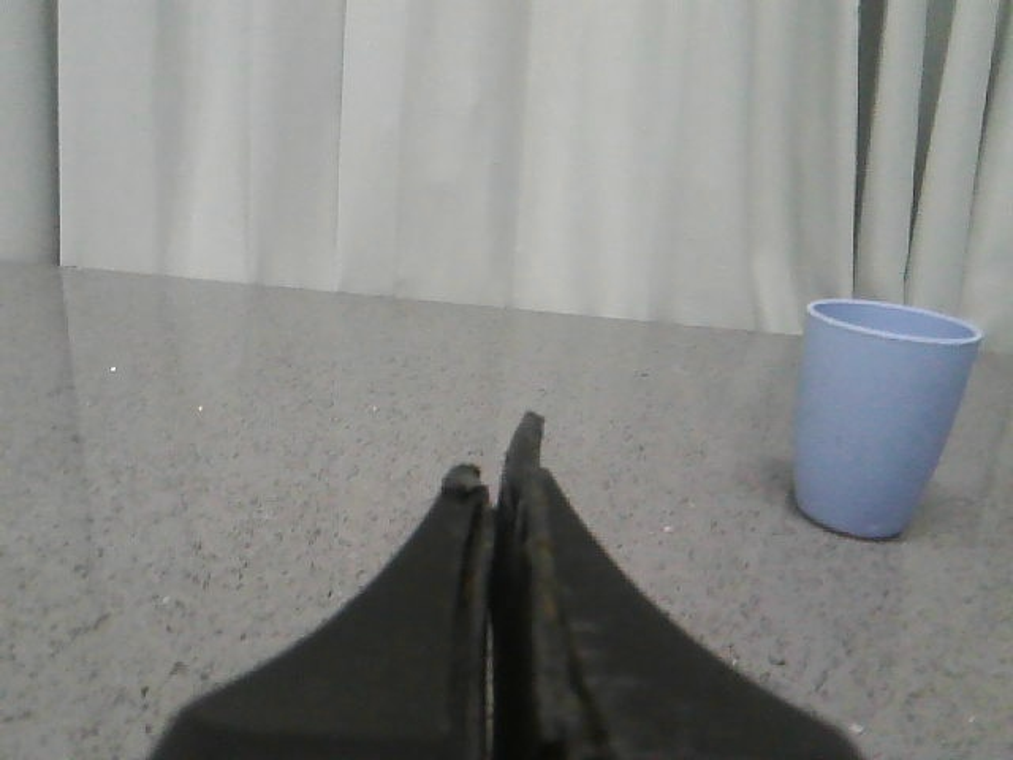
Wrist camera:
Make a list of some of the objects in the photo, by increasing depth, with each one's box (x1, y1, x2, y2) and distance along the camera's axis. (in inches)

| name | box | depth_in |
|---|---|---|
| blue plastic cup | [795, 299, 981, 538] | 14.0 |
| white curtain | [59, 0, 1013, 345] | 29.4 |

